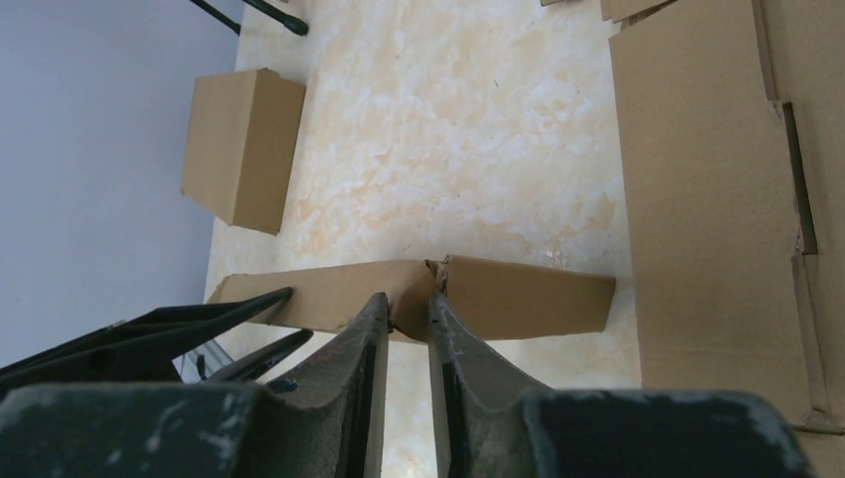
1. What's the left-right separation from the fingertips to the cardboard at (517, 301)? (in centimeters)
Right: 4.3 cm
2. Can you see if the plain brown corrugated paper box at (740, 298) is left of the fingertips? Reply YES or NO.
NO
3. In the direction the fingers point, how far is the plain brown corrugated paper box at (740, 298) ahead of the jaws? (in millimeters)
About 9 mm
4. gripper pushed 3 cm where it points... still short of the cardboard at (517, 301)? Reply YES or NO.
NO
